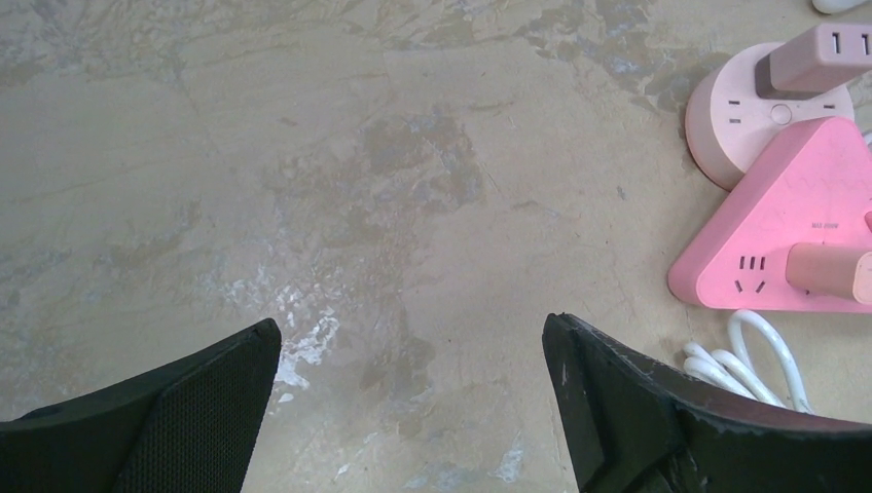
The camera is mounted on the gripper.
Input: Rejecting the object shown higher in the frame, which of the round pink socket at pixel (740, 123) or the pink triangle strip at pixel (792, 226) would be chosen?
Output: The pink triangle strip
Input: Which gripper side, right or left, should face the round pink socket at pixel (740, 123) for a sideways push, as the camera sees it?
Output: Right
Input: If a curtain were drawn across the photo starting from the left edge, would the round pink socket at pixel (740, 123) be hidden before the centre is?
Output: No
